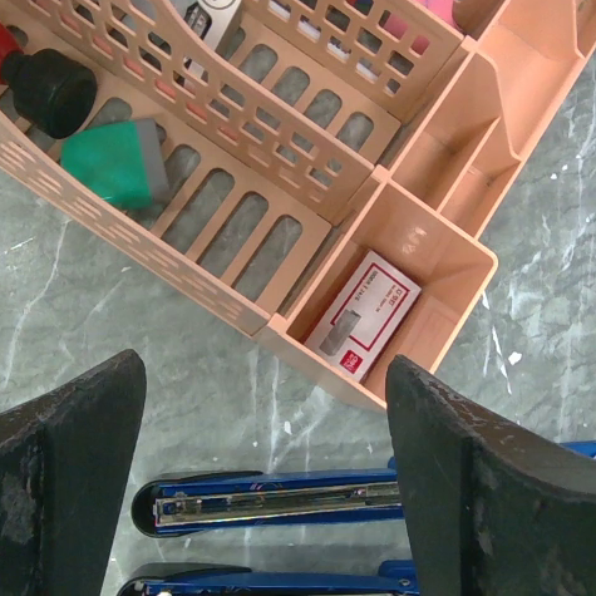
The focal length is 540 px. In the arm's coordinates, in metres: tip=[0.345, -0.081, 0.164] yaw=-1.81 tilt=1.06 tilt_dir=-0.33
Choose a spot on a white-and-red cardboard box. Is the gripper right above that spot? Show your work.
White-and-red cardboard box: at (351, 333)
Spot straight below the gripper: (232, 376)
Offset right in the image ≈ 0.063 m
Offset up in the image ≈ 0.024 m
Image right, in the arm's axes = (cos(yaw), sin(yaw)) = (cos(-1.81), sin(-1.81)) = (-0.237, -0.972)
Image up, in the arm's axes = (-sin(yaw), cos(yaw)) = (0.972, -0.237)
Move = offset right * image right + offset up * image up = 0.063 * (-0.237, -0.972) + 0.024 * (0.972, -0.237) = (0.008, -0.067) m
Target = tip + move = (0.345, -0.081) + (0.008, -0.067) = (0.353, -0.148) m
Distance to move = sqrt(0.008^2 + (-0.067)^2) = 0.067 m
Lined up (within 0.02 m)? 0.067 >= 0.02, so no
